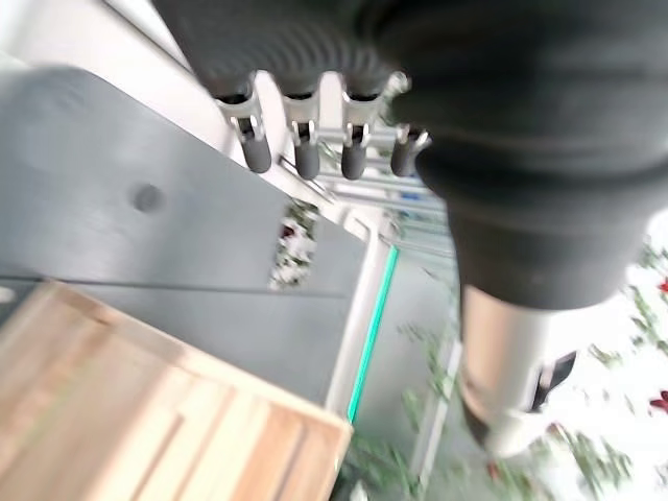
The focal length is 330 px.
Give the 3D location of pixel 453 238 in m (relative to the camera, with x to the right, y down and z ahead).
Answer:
(0.025, -0.006, 0.071)

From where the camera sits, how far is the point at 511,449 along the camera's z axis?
0.296 feet

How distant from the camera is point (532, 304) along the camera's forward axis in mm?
63

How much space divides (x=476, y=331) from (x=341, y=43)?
0.07m

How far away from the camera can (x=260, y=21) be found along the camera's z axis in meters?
0.06

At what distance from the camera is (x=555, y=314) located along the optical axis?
0.205ft

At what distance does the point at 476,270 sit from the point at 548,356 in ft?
0.08

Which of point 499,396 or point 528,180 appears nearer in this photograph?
point 528,180

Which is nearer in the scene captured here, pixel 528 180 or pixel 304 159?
pixel 528 180

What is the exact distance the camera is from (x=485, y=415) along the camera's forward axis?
0.09 m

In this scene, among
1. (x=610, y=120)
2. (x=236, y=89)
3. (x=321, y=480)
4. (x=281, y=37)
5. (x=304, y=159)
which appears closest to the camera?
(x=610, y=120)

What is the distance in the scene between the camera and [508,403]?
3.12 inches

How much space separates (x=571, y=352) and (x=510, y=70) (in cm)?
5.7

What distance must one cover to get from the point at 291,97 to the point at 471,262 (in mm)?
104

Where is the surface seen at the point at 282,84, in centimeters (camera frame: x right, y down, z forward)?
(-1.9, -6.2, 11.0)

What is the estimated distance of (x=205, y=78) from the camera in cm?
8.4

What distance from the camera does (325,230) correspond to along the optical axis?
58.8 centimetres

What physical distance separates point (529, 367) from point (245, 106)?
123mm

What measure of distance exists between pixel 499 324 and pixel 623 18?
0.05 m

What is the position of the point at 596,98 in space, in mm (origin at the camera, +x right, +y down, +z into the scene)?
(34, -23, 43)

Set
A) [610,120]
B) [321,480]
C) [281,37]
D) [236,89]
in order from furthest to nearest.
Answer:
[321,480]
[236,89]
[281,37]
[610,120]

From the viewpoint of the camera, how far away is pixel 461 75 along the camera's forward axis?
51mm

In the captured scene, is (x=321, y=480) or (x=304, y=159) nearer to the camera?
(x=304, y=159)
